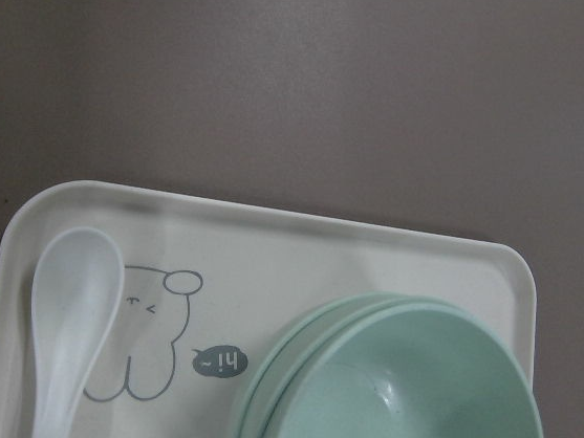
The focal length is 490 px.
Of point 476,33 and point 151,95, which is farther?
point 476,33

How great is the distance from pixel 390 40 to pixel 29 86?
205 mm

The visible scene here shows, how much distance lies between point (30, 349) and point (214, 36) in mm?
177

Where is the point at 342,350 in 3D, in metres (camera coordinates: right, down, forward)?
(0.025, 0.067, 0.247)

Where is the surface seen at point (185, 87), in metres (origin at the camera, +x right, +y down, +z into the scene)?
(-0.055, -0.068, 0.252)

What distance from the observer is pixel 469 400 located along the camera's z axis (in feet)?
0.79

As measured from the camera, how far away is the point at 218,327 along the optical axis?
9.74 inches

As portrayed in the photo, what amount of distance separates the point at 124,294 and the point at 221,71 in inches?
4.93

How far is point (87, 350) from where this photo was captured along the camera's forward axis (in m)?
0.21

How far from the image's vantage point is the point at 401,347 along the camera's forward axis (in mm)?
242

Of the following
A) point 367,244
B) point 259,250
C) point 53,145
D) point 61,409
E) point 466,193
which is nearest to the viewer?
point 61,409

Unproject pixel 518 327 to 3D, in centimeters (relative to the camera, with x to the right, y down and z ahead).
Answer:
(15.0, 7.2, 32.3)

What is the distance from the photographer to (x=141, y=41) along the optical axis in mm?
244

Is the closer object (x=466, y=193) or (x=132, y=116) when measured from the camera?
(x=132, y=116)

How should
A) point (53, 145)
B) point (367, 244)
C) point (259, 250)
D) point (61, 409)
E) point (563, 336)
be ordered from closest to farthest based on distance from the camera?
point (61, 409), point (53, 145), point (259, 250), point (367, 244), point (563, 336)

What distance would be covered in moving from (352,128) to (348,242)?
2.68 inches

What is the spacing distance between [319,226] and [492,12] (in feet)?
0.68

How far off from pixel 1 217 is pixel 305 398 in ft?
0.54

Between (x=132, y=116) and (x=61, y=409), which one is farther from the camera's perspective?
(x=132, y=116)

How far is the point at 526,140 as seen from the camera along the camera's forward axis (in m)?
0.34

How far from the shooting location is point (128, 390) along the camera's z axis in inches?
8.97

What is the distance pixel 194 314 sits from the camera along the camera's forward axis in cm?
24.3

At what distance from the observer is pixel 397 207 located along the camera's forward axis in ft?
0.98
